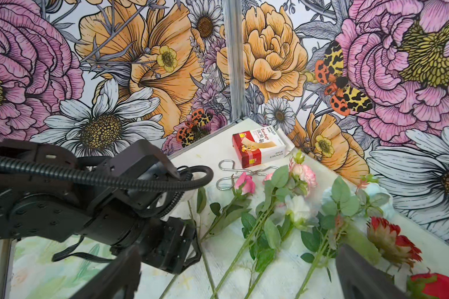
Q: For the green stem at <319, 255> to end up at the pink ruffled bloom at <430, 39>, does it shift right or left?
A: right
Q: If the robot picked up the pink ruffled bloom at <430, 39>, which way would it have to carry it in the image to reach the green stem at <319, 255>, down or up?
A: down
